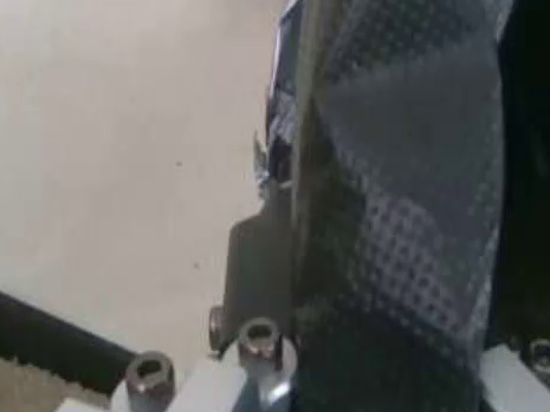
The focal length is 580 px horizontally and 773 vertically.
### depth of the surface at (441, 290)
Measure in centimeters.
~7.1 centimeters

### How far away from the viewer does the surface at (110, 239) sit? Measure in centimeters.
~48.3 centimeters

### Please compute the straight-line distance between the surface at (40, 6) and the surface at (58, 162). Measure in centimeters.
~10.3 centimeters

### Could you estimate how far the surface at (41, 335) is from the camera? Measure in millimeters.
~533 millimeters

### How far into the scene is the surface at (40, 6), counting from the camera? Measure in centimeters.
~36.1 centimeters

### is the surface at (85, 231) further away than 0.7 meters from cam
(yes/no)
no

